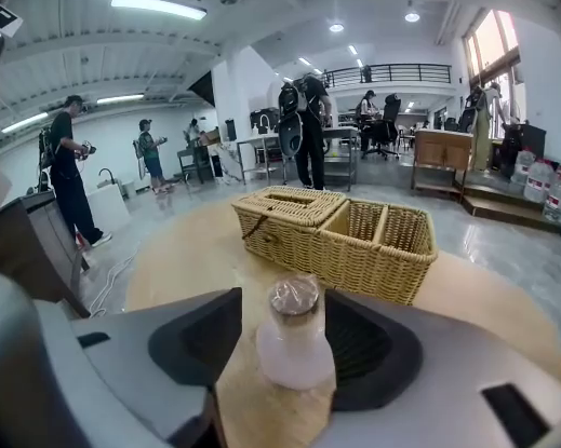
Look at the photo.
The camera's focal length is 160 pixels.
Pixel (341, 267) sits 8.2in from the camera.
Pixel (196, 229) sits 17.9in from the camera.
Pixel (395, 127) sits 83.3in from the camera.
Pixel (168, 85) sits 119.5in from the camera.
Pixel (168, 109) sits 167.0in from the camera.
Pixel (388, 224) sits 9.9in from the camera.
